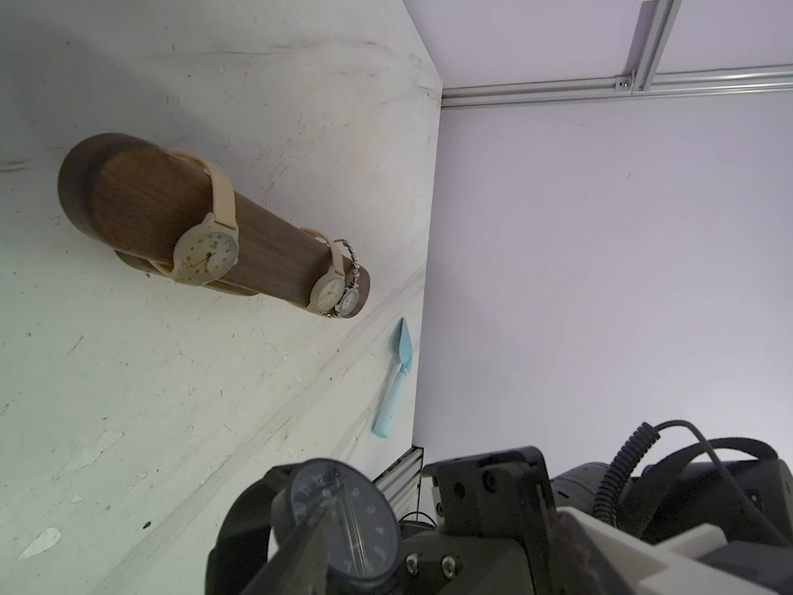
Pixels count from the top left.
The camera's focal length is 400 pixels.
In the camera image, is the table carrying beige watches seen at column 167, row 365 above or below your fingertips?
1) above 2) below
1

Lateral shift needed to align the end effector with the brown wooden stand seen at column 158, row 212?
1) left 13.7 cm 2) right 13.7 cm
1

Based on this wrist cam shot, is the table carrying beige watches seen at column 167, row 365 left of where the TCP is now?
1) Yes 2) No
1

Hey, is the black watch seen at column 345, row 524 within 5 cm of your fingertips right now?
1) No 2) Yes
2

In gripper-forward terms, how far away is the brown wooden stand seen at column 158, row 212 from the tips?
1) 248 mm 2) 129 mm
2

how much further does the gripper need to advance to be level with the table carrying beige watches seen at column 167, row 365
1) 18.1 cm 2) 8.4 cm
1

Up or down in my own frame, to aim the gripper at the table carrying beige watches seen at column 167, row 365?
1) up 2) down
2

